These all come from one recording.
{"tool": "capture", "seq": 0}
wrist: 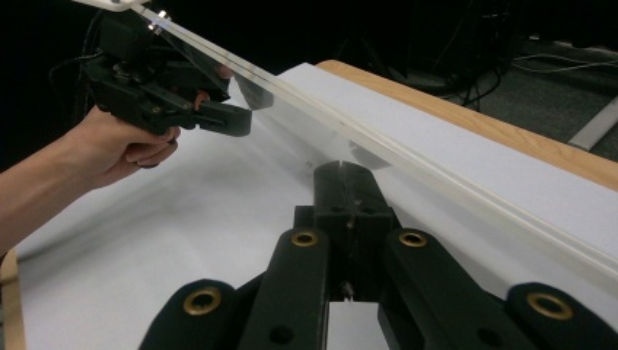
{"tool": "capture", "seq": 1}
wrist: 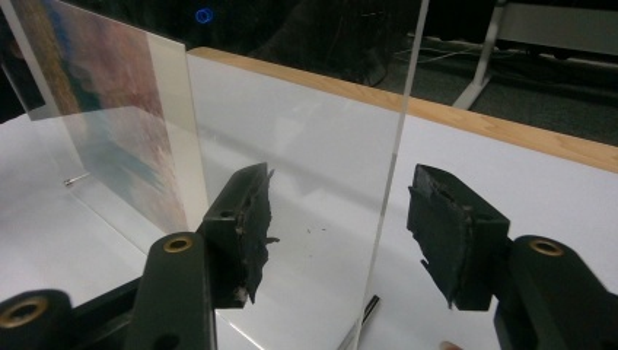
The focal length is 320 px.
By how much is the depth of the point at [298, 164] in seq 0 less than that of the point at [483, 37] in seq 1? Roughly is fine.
142 cm.
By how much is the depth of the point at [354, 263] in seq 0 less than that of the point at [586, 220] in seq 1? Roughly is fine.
17 cm.
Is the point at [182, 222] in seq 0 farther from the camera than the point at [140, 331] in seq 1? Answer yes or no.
Yes.
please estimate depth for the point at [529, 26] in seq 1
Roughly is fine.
Roughly 137 cm.
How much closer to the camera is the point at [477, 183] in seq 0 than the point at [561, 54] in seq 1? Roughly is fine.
133 cm.
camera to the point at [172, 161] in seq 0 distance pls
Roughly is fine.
Roughly 44 cm.
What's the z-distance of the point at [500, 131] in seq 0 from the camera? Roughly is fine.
Roughly 42 cm.
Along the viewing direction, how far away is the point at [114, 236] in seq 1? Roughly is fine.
Roughly 28 cm.
